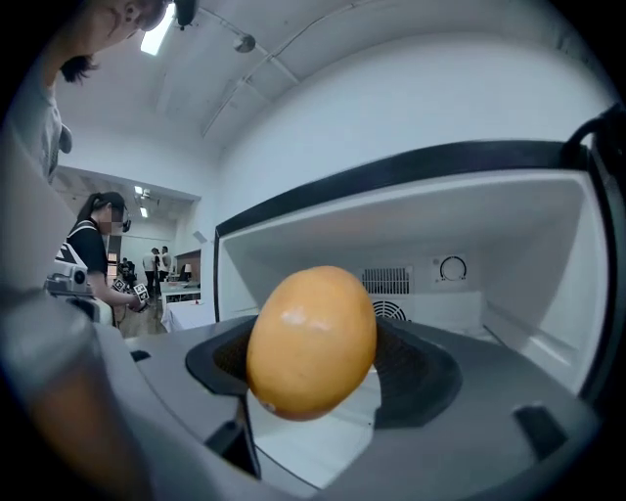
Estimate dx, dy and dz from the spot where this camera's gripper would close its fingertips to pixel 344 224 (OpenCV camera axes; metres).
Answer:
(0.030, -0.070, 0.011)

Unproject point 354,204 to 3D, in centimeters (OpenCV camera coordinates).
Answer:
(2.3, -2.5, 8.8)

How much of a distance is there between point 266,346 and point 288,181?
1.134 metres

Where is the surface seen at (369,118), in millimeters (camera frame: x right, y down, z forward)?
(320, -777, 711)

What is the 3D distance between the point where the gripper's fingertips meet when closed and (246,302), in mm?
160

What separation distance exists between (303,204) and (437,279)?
0.250 metres

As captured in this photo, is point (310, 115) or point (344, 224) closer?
point (344, 224)

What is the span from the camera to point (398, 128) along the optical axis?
0.606 meters

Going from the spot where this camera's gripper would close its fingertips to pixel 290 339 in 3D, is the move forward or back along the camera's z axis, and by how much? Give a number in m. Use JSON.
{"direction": "back", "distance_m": 0.046}

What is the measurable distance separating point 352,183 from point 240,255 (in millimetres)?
200

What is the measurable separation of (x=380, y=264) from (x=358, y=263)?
4.3cm

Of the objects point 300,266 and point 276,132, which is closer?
point 300,266

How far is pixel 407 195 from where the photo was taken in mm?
72

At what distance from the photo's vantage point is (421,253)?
0.227 metres

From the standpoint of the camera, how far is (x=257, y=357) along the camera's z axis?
0.198ft

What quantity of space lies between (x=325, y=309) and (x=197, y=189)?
8.953ft

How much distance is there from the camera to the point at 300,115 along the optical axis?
106.0 cm

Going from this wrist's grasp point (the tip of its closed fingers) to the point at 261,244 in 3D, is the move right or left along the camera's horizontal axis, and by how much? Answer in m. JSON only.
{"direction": "left", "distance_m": 0.066}

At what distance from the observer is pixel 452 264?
0.194 metres

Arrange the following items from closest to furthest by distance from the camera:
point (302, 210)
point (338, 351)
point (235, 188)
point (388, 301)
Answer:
point (338, 351) < point (302, 210) < point (388, 301) < point (235, 188)

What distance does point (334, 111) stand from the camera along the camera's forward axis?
2.834 feet

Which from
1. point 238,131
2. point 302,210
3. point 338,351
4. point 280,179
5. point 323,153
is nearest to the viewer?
point 338,351

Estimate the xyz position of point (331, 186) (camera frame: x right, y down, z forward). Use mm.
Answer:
(10, -41, 97)

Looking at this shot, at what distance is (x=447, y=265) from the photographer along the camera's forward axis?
19.8 cm

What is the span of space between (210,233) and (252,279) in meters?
2.295

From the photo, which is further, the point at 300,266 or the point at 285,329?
the point at 300,266

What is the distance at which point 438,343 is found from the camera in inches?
1.68
